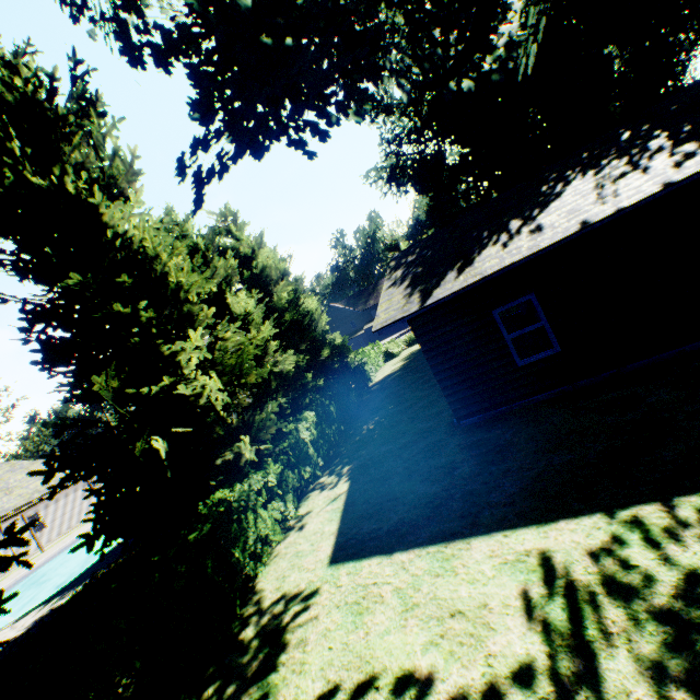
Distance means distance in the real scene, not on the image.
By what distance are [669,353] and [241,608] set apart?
10522 mm

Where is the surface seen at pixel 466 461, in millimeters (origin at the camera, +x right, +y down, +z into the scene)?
(2665, 2540, 8008)

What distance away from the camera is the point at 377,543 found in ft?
21.9

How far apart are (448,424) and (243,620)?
7.00 m

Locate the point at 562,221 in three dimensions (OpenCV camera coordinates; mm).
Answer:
(4630, -2797, 7617)

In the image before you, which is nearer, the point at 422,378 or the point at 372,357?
the point at 422,378

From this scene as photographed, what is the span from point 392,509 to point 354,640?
2.94 meters

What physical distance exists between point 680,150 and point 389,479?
9539 mm

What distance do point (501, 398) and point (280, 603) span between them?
22.7ft

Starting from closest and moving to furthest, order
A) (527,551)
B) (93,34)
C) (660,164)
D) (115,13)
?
(527,551) → (115,13) → (660,164) → (93,34)

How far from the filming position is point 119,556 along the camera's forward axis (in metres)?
14.0

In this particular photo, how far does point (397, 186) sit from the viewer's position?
96.0 feet

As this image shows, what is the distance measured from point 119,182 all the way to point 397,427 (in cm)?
1206

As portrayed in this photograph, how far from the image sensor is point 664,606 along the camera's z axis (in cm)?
345

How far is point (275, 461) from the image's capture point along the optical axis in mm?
10914

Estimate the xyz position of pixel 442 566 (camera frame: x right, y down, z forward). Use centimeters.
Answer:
(141, 330, 534)

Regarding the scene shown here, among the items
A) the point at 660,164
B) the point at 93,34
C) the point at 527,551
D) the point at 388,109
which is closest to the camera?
the point at 527,551

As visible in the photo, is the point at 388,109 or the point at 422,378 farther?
the point at 388,109

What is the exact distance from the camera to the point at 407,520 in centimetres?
692

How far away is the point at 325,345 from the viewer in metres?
19.8

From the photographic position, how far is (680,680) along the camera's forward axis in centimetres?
289

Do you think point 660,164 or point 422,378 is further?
point 422,378

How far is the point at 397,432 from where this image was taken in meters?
12.2
